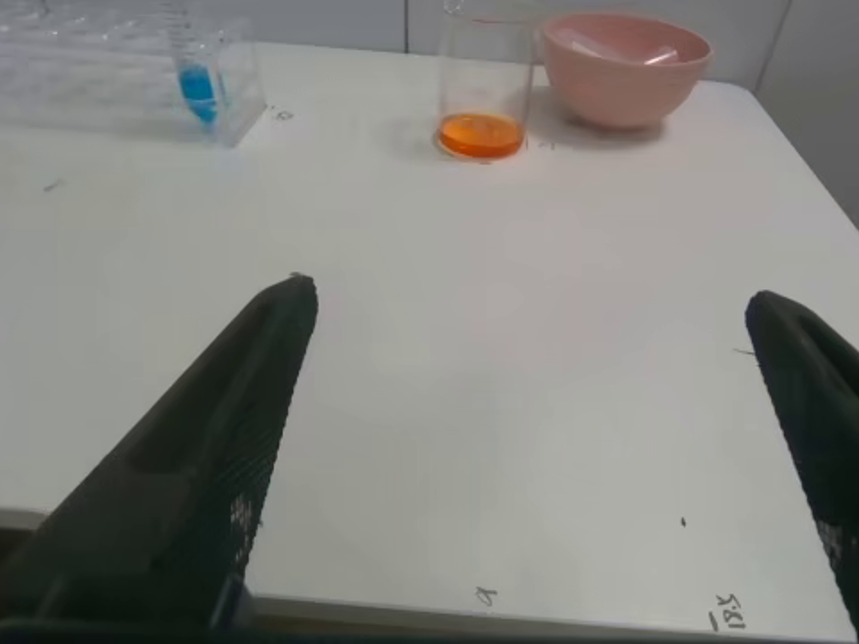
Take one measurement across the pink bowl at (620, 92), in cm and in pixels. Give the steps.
Physical size ≈ 12.9 cm
Edge pixels: (546, 70), (704, 70)
Apparent size = 704 − 546 = 158 px
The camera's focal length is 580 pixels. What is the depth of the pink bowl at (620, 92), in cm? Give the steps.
Depth = focal length × physical size ÷ apparent size = 580 × 12.9 ÷ 158 = 47.4 cm
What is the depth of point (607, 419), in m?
0.280
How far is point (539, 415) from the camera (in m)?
0.279
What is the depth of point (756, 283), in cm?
37.1
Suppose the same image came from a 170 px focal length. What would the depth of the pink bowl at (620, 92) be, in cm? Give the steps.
Depth = focal length × physical size ÷ apparent size = 170 × 12.9 ÷ 158 = 13.9 cm
